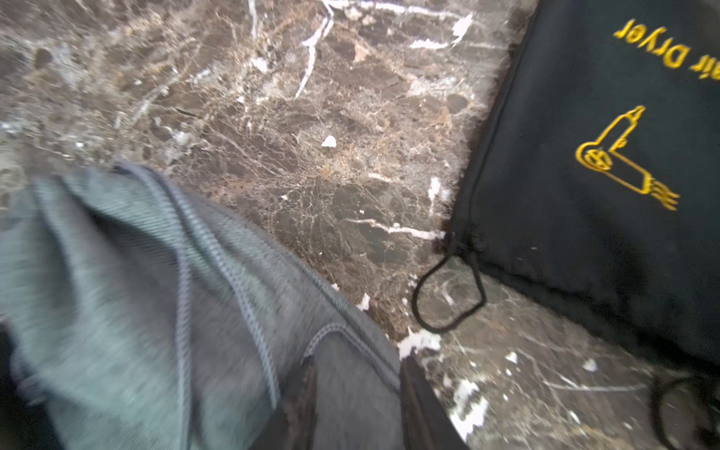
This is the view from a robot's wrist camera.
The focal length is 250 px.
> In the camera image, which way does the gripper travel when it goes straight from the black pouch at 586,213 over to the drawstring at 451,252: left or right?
left
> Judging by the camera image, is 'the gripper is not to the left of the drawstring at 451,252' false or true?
false
